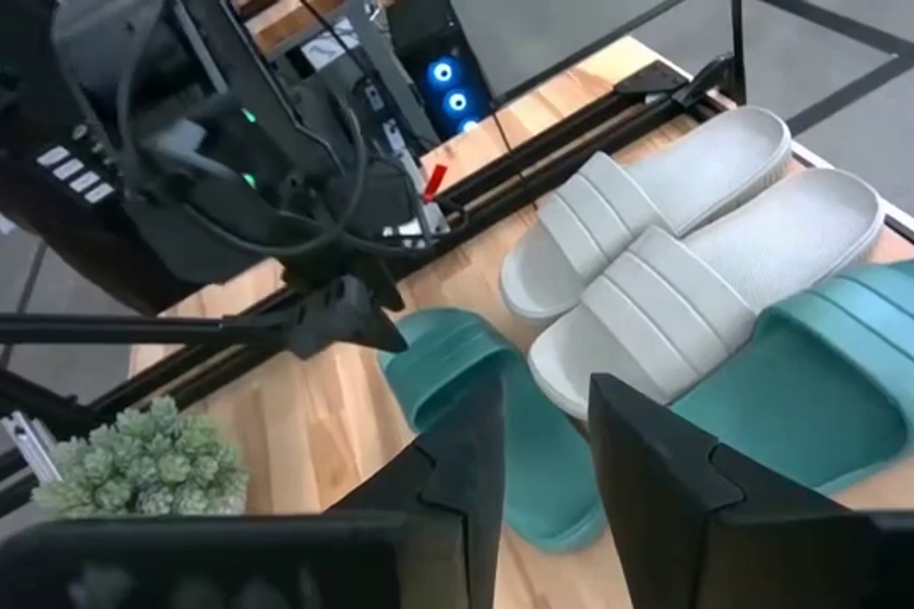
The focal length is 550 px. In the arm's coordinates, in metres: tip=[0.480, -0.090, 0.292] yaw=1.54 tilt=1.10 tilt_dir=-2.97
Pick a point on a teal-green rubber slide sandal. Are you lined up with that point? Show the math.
Teal-green rubber slide sandal: pixel (891, 356)
Going straight down, the gripper lands: below the picture
Offset right in the picture ≈ 0.118 m
Offset up in the picture ≈ 0.095 m
Picture right, in the arm's axes = (cos(yaw), sin(yaw)) = (cos(1.54), sin(1.54)) = (0.031, 1.000)
Picture up, in the arm's axes = (-sin(yaw), cos(yaw)) = (-1.000, 0.031)
Move = offset right · picture right + offset up · picture up = 0.118 · (0.031, 1.000) + 0.095 · (-1.000, 0.031) = (-0.091, 0.121) m
Goal = tip + move = (0.480, -0.090) + (-0.091, 0.121) = (0.389, 0.031) m
Distance to move = √((-0.091)² + 0.121²) = 0.151 m
Lined up (within 0.02 m)? 0.151 ≥ 0.02, so no
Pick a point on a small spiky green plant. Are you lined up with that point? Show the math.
Small spiky green plant: pixel (154, 466)
Going straight down, the gripper lands: below the picture
Offset right in the picture ≈ -0.352 m
Offset up in the picture ≈ 0.103 m
Picture right, in the arm's axes = (cos(yaw), sin(yaw)) = (cos(1.54), sin(1.54)) = (0.031, 1.000)
Picture up, in the arm's axes = (-sin(yaw), cos(yaw)) = (-1.000, 0.031)
Move = offset right · picture right + offset up · picture up = -0.352 · (0.031, 1.000) + 0.103 · (-1.000, 0.031) = (-0.114, -0.349) m
Goal = tip + move = (0.480, -0.090) + (-0.114, -0.349) = (0.366, -0.439) m
Distance to move = √((-0.114)² + (-0.349)²) = 0.367 m
Lined up (within 0.02 m)? 0.367 ≥ 0.02, so no
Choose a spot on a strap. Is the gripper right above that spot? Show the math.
Strap: pixel (662, 301)
Going straight down, the gripper lands: below the picture
Offset right in the picture ≈ 0.018 m
Offset up in the picture ≈ 0.164 m
Picture right, in the arm's axes = (cos(yaw), sin(yaw)) = (cos(1.54), sin(1.54)) = (0.031, 1.000)
Picture up, in the arm's axes = (-sin(yaw), cos(yaw)) = (-1.000, 0.031)
Move = offset right · picture right + offset up · picture up = 0.018 · (0.031, 1.000) + 0.164 · (-1.000, 0.031) = (-0.163, 0.023) m
Goal = tip + move = (0.480, -0.090) + (-0.163, 0.023) = (0.317, -0.067) m
Distance to move = √((-0.163)² + 0.023²) = 0.165 m
Lined up (within 0.02 m)? 0.165 ≥ 0.02, so no
